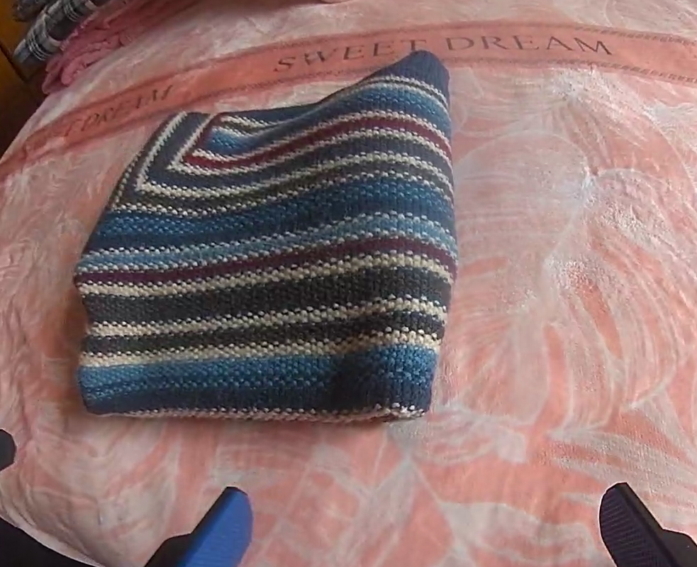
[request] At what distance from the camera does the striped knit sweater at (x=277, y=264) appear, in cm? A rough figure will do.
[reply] It's about 24 cm away.
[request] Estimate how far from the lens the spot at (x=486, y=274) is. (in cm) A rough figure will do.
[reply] It's about 28 cm away.
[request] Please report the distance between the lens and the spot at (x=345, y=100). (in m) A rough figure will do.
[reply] About 0.30 m from the camera.
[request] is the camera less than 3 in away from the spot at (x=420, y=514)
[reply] no
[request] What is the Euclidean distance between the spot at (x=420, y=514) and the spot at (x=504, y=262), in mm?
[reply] Roughly 173 mm in a straight line.
